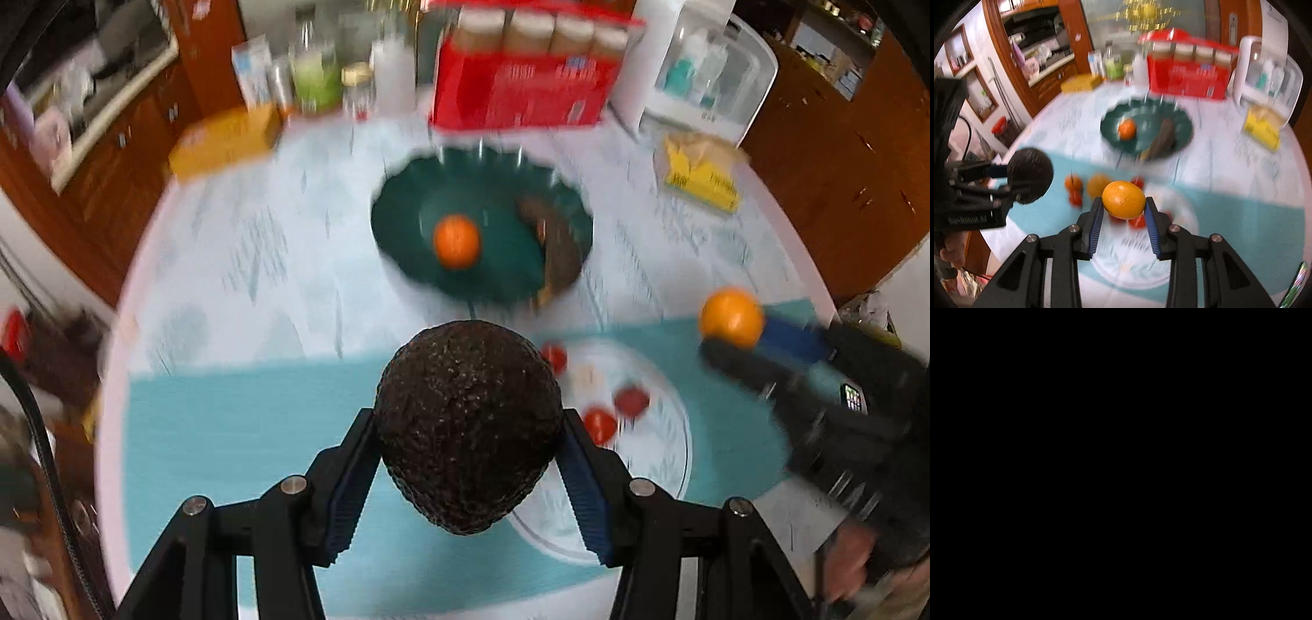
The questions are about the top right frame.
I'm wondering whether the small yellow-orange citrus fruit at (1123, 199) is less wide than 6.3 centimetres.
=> yes
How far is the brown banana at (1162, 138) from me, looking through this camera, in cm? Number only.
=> 27.9
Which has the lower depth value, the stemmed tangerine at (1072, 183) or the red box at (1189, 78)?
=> stemmed tangerine
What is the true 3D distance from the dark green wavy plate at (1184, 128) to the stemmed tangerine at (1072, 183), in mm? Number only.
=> 290
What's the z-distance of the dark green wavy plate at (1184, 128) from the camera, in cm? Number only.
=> 33.2
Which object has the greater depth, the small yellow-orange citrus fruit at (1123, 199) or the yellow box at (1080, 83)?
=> yellow box
